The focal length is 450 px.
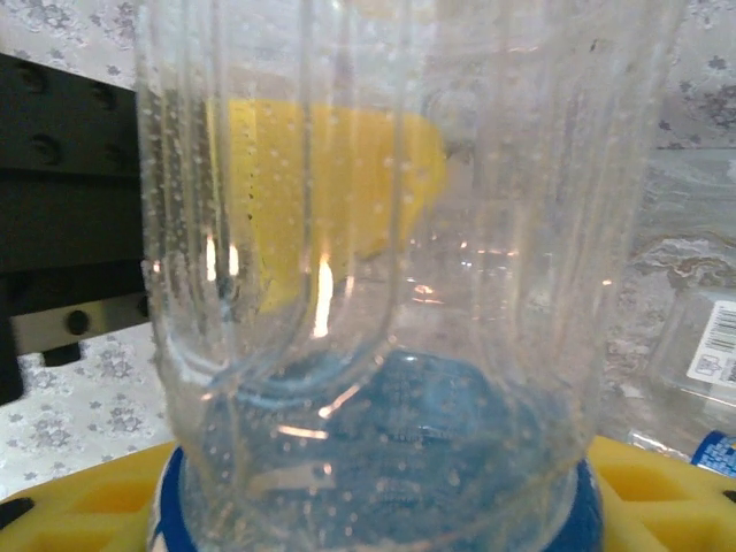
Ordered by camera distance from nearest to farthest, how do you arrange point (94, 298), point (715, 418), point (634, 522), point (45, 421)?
point (634, 522) → point (94, 298) → point (715, 418) → point (45, 421)

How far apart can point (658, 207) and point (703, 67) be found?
12.6cm

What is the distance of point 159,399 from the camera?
650 millimetres

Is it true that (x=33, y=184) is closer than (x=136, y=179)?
Yes

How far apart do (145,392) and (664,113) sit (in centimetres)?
73.0

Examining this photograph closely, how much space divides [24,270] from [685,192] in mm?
499

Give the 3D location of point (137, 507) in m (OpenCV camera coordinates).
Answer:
(-0.037, 0.037, 0.071)

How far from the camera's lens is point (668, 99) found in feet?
1.450

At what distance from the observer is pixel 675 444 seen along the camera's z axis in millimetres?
300

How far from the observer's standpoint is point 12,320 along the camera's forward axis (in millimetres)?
95

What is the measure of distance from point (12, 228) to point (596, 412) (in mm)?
370

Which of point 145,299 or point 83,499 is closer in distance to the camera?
point 83,499

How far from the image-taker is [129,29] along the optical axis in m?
0.528

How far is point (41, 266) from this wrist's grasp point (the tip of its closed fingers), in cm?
8.3

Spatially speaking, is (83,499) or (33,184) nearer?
(83,499)

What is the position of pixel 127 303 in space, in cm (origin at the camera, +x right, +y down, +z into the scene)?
(-6.8, 0.7, 12.6)

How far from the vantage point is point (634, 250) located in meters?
0.414

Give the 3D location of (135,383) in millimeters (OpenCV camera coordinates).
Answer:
(-330, 151, 627)

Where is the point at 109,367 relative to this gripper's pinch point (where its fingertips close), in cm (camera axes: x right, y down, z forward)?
(-35.4, 8.8, 51.2)

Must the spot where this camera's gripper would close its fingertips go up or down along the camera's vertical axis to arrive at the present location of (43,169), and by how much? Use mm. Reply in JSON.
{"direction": "up", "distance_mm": 59}

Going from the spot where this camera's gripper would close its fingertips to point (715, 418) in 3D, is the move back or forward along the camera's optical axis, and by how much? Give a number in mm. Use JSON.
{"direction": "forward", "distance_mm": 167}

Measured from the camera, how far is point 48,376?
56.8 cm

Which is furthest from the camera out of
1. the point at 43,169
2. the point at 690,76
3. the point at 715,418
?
the point at 690,76

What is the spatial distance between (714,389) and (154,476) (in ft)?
1.002

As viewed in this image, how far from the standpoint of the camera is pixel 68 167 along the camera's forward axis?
0.102 meters

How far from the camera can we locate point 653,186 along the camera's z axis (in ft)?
1.463
